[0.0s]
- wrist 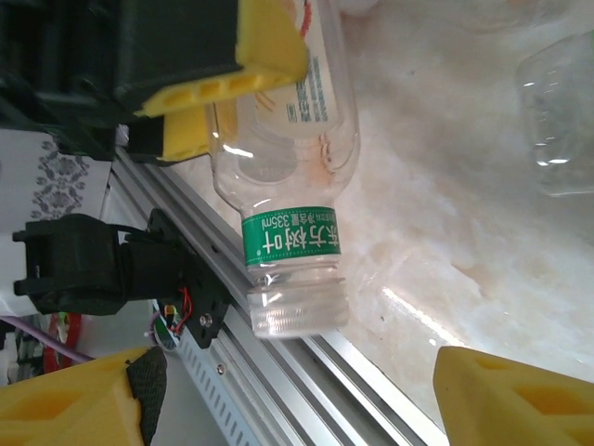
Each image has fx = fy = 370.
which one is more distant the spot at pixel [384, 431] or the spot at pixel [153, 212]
the spot at pixel [153, 212]
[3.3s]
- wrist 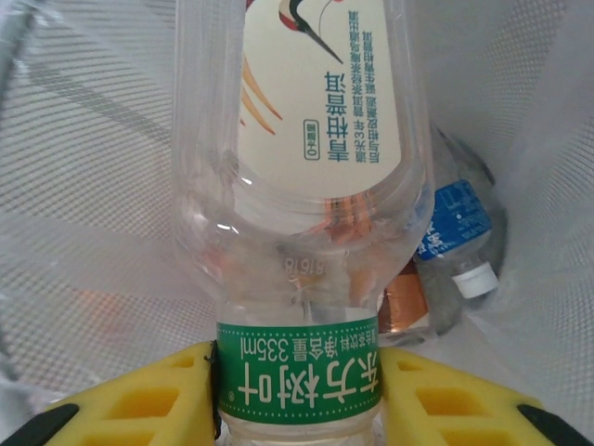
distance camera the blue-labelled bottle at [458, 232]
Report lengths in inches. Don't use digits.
eleven inches
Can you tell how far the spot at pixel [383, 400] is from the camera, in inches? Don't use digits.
three inches
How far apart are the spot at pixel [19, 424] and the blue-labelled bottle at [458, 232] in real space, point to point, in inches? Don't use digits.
eleven inches
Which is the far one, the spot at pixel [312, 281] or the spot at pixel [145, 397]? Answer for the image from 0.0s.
the spot at pixel [312, 281]
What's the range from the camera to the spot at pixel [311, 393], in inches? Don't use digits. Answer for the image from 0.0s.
eleven inches
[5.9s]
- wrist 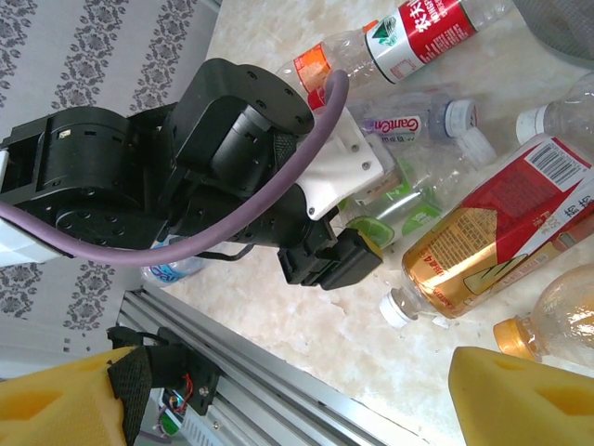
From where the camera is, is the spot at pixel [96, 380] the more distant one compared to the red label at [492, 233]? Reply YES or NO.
NO
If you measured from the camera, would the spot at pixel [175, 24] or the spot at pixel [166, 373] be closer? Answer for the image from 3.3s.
the spot at pixel [166, 373]
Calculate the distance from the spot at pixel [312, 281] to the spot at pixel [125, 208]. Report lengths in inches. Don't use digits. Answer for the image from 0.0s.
twenty inches
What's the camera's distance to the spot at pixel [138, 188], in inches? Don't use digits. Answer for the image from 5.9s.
eight inches
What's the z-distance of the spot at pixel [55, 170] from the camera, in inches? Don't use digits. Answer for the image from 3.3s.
seven inches
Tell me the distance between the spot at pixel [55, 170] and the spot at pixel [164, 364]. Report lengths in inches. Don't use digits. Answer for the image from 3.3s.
five inches
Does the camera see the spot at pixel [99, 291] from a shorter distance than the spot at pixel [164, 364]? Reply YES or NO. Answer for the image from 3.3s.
NO
